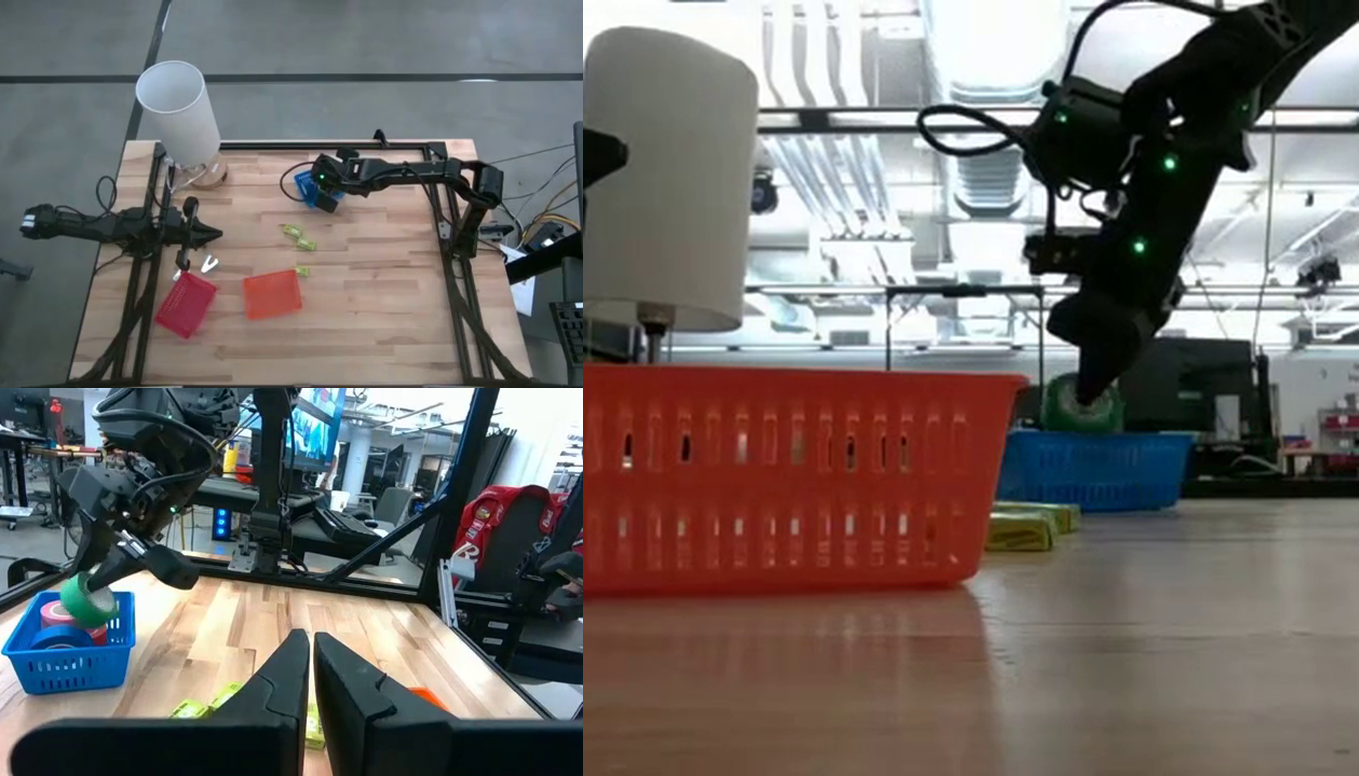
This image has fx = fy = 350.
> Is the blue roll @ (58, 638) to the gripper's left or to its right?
left
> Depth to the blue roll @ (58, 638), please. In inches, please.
around 14.6 inches
